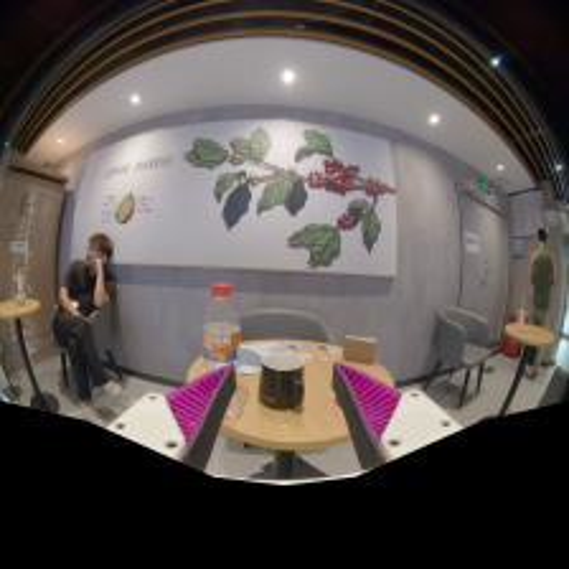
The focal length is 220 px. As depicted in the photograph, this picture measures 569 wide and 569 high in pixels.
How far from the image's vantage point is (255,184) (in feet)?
4.794

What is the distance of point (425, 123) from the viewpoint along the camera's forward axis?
4.139 ft

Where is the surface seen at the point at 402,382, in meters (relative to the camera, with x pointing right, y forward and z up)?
(1.128, 1.756, -0.946)

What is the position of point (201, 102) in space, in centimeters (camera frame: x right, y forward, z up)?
(-69.4, 127.6, 151.2)

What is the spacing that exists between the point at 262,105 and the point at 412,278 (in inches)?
76.44

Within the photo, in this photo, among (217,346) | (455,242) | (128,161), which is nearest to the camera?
(217,346)

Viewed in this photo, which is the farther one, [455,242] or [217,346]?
[455,242]

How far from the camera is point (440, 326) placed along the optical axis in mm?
1499

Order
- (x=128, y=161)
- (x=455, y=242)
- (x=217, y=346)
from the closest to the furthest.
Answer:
(x=217, y=346) → (x=128, y=161) → (x=455, y=242)

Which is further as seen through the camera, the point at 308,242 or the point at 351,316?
the point at 351,316

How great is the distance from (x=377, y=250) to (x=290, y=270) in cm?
67.8

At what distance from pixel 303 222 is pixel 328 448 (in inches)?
58.69

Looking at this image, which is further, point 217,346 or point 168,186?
point 168,186

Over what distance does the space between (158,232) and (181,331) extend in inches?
30.53

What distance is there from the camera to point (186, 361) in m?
1.593

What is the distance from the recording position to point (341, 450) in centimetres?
99.3

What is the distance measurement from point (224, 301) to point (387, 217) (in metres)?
1.611

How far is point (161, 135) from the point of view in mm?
1344

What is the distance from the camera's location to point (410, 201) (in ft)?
5.249

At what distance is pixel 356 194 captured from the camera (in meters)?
1.522

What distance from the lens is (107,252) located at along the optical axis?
1384mm

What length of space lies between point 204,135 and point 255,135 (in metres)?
0.413

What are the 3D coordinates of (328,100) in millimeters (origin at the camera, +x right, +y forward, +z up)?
(358, 1303, 1485)
